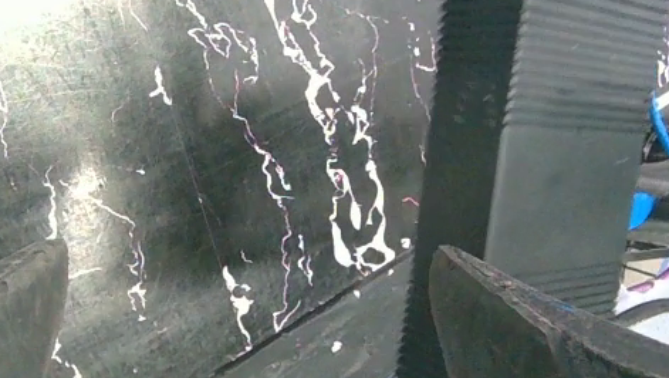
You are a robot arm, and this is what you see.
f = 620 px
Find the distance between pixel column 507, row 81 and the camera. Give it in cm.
15.2
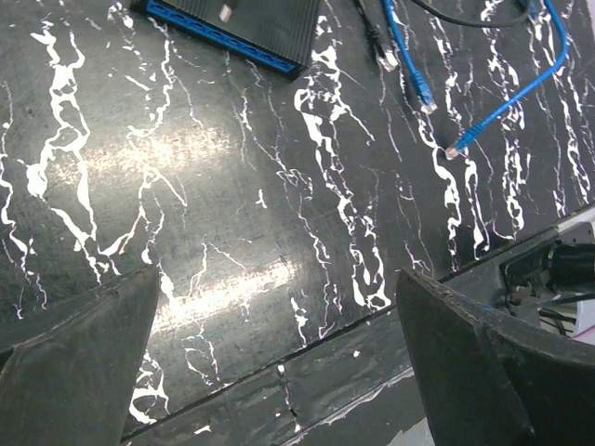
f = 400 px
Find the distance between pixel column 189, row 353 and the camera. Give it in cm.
29.6
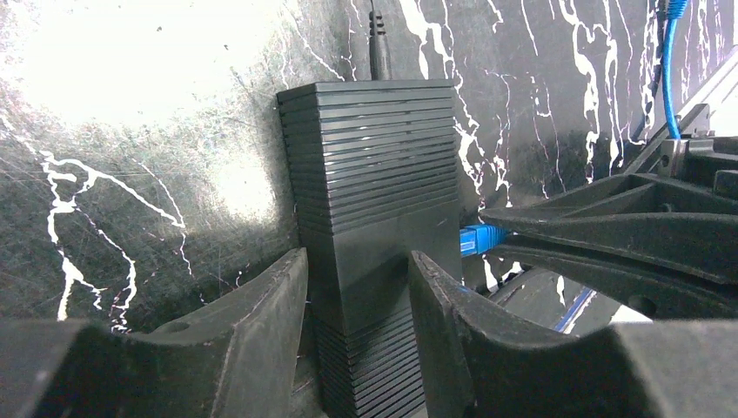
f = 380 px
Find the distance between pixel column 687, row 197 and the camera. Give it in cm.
15.1
